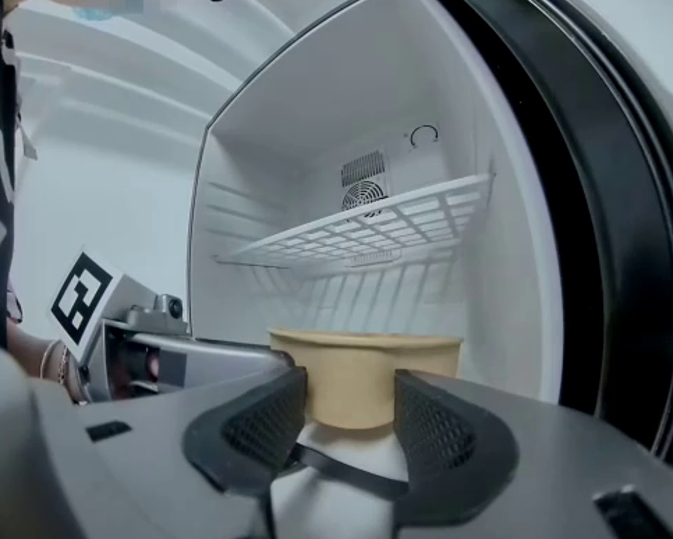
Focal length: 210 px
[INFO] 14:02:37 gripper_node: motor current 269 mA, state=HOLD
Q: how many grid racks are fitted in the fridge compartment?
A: There is one grid rack.
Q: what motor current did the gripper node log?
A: 269 mA
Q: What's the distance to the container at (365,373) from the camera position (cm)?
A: 10.6
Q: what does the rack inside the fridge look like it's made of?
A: It looks like white plastic or coated wire.
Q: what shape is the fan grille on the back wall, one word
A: Round
